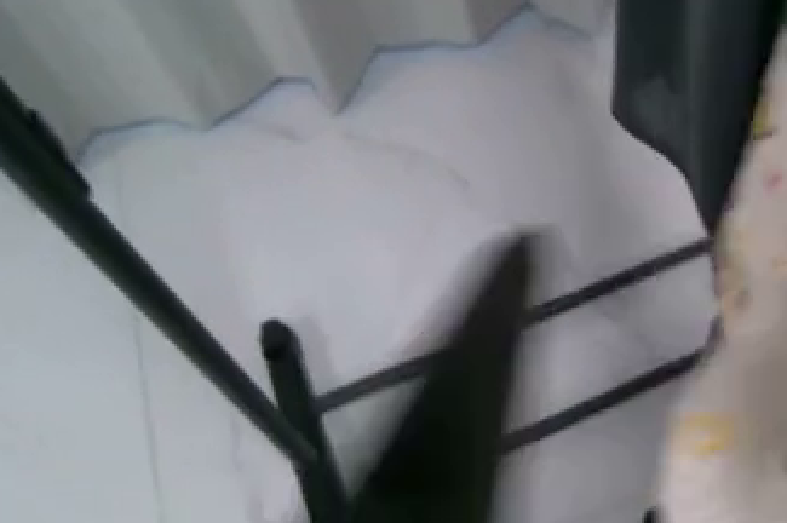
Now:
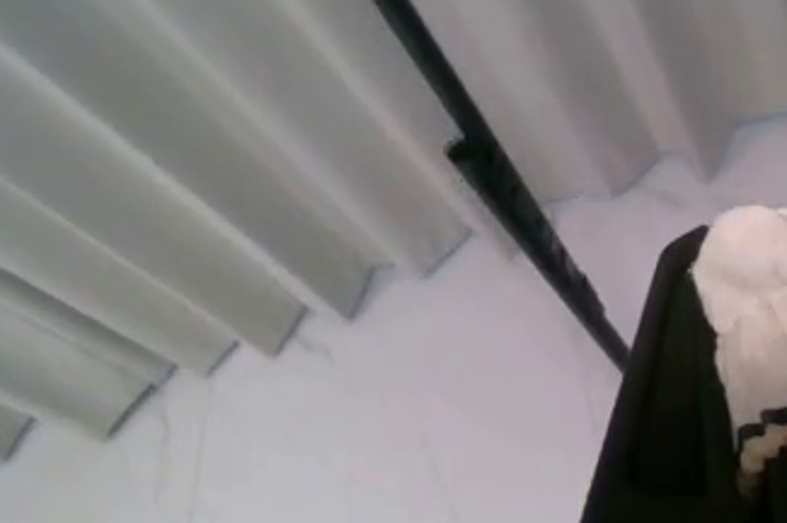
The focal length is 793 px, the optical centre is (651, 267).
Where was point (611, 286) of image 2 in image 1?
[192, 240]
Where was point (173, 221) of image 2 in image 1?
out of view
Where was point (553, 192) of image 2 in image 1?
[115, 117]
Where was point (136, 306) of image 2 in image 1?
out of view
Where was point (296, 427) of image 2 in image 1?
out of view
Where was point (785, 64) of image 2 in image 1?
out of view
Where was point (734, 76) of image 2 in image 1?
out of view
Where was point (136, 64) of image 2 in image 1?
out of view
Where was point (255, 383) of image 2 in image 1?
out of view
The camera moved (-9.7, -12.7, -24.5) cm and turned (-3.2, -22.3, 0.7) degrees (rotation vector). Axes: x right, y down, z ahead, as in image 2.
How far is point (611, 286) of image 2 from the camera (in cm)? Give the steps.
Match in image 1: (192, 240)
Lens distortion: small
Corrected for the turn = (192, 240) rotated by (3.2, 22.3, -0.7) degrees = (542, 204)
Disparity in y = 204 − 286 = -82 px
Pixels from centre = 204 − 267 = -63 px
Depth = (focal length × move down − pixels from centre × move ahead) ÷ disparity = (793 × (-12.7) − (-63) × (-24.5)) ÷ (-82) = (-10071.1 − 1543.5) ÷ (-82) = -11614.6 ÷ (-82) = 141.6 cm
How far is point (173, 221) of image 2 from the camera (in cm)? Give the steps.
Match in image 1: out of view, so can't triangulate
Depth ≈ 132.3 cm
